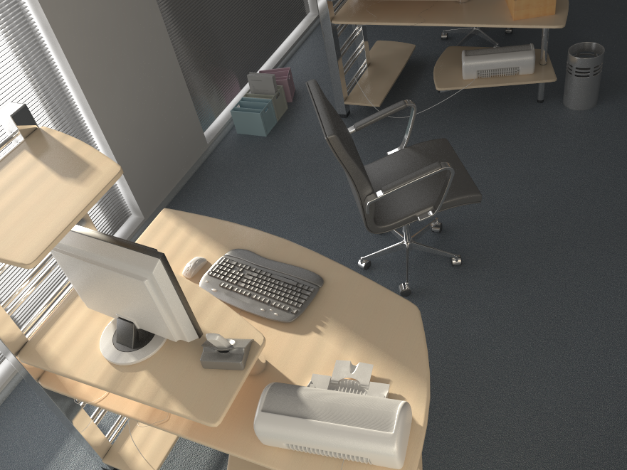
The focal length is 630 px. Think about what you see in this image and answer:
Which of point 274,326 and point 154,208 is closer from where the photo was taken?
point 274,326

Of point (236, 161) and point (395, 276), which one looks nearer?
point (395, 276)

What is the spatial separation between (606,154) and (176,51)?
9.01 ft

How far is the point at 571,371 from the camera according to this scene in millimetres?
2744

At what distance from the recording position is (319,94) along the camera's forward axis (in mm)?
2778

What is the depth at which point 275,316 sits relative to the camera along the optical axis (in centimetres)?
228

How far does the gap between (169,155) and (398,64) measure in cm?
181

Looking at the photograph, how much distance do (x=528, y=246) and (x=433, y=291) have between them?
1.88 ft

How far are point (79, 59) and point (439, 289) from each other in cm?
223

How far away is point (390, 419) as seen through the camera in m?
1.76

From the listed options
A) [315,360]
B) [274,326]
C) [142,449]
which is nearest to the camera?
[315,360]

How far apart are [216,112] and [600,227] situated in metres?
2.73

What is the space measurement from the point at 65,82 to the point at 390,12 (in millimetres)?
1978

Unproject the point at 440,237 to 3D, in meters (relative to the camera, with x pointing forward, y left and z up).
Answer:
(3.47, -0.70, -0.02)

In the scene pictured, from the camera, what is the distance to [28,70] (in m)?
3.13

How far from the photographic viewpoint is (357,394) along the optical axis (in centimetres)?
186

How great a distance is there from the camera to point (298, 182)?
407 cm

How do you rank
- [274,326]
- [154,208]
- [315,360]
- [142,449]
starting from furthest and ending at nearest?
[154,208]
[142,449]
[274,326]
[315,360]

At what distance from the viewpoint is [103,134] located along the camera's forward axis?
140 inches

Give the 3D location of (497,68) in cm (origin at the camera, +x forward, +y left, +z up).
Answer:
(395, -115, 104)

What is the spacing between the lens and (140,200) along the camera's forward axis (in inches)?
155

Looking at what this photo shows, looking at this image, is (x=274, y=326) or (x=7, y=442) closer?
(x=274, y=326)

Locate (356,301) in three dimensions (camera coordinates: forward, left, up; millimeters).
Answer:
(2289, -157, -240)
